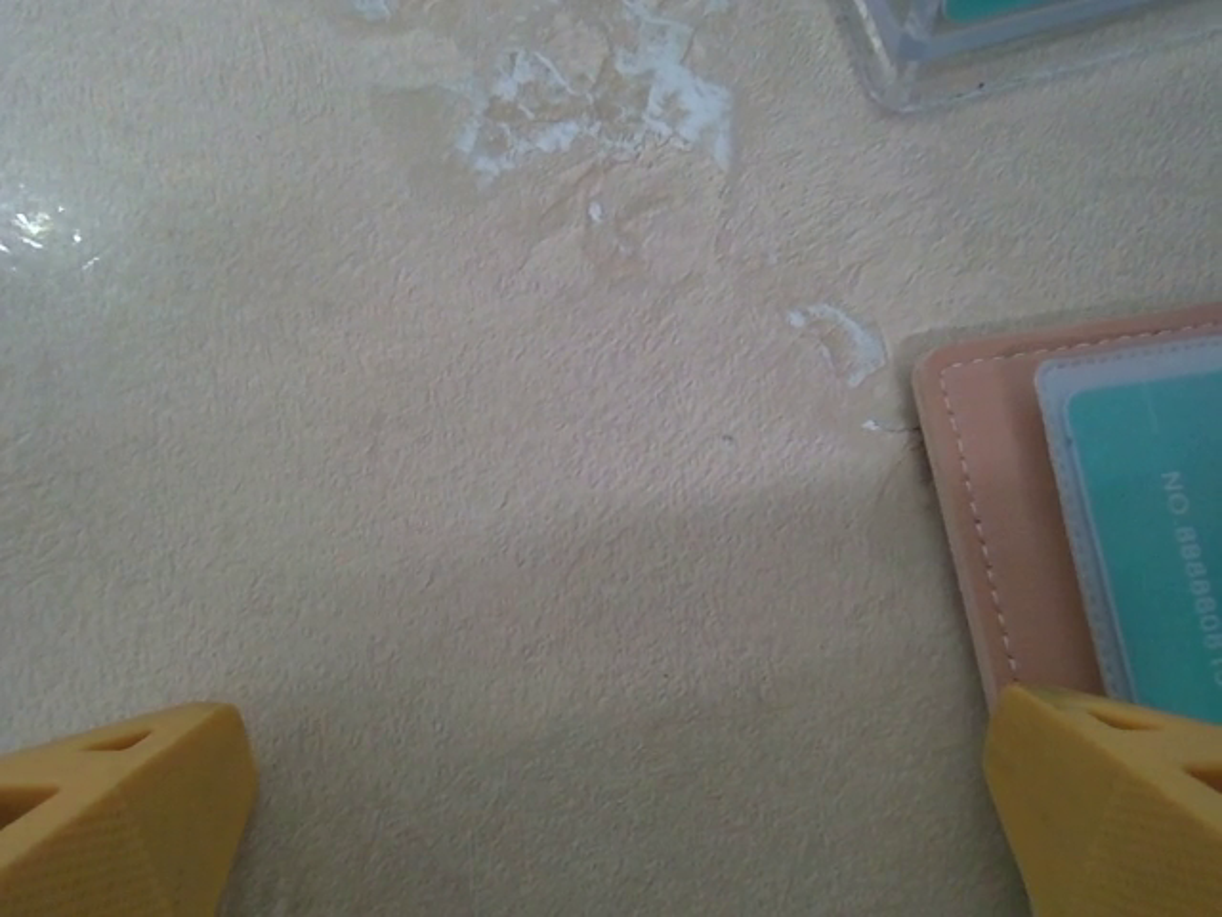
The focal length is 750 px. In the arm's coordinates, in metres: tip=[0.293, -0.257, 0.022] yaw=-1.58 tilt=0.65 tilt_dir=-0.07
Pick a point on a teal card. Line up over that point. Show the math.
Teal card: pixel (1156, 556)
Spot straight below the gripper: (607, 718)
Offset right in the image: about 0.071 m
Offset up in the image: about 0.022 m
Image right, in the arm's axes = (cos(yaw), sin(yaw)) = (cos(-1.58), sin(-1.58)) = (-0.009, -1.000)
Image up, in the arm's axes = (-sin(yaw), cos(yaw)) = (1.000, -0.009)
Move = offset right * image right + offset up * image up = 0.071 * (-0.009, -1.000) + 0.022 * (1.000, -0.009) = (0.021, -0.071) m
Target = tip + move = (0.293, -0.257) + (0.021, -0.071) = (0.314, -0.328) m
Length of the move = sqrt(0.021^2 + (-0.071)^2) = 0.074 m
Lined up already (within 0.02 m)? 0.074 >= 0.02, so no
